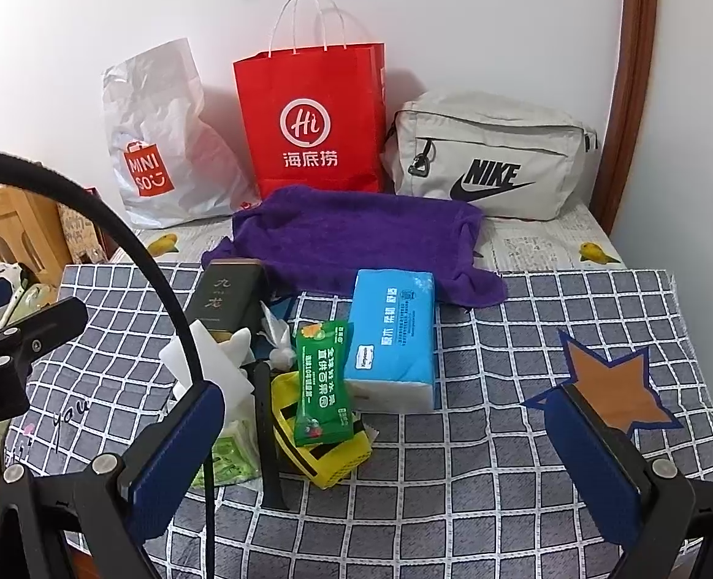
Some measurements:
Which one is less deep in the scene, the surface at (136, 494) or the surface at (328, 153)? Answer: surface at (136, 494)
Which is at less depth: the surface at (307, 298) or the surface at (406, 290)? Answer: surface at (406, 290)
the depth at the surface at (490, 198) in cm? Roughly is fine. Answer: 58
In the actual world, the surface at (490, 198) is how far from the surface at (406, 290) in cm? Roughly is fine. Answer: 29
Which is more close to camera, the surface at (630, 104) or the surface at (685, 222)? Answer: surface at (685, 222)
